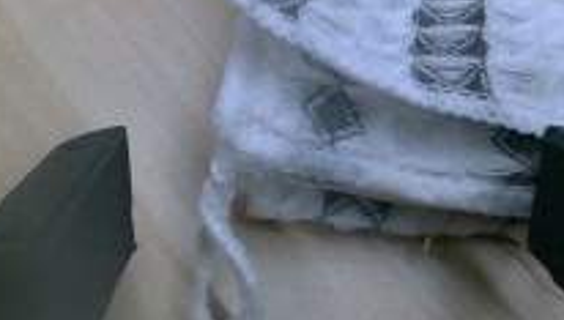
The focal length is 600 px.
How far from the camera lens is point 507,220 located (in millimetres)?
115

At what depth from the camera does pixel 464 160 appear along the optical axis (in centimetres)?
10.6

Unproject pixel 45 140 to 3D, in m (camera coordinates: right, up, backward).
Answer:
(-0.051, 0.004, -0.127)

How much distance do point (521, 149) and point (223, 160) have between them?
52 millimetres

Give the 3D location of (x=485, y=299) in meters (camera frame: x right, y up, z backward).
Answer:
(0.039, -0.027, -0.117)

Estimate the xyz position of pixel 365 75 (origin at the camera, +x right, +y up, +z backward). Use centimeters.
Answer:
(1.4, 1.4, -10.0)

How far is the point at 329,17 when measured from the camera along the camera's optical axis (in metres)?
0.106

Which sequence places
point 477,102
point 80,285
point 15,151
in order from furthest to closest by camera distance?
point 15,151, point 477,102, point 80,285

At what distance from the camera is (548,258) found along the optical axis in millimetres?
89

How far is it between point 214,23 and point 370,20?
4.5 cm

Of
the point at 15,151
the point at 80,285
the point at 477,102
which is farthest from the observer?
the point at 15,151

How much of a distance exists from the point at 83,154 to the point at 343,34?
5.0cm

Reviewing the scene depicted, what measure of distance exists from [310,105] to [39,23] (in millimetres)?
76

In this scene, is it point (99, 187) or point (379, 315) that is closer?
point (99, 187)

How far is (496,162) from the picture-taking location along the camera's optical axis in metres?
0.105

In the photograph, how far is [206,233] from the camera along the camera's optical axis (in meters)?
0.102

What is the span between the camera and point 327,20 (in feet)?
0.346

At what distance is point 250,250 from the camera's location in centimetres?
11.9

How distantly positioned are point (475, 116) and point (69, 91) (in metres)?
0.087

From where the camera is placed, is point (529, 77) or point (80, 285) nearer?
point (80, 285)

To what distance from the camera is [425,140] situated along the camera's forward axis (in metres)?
0.107
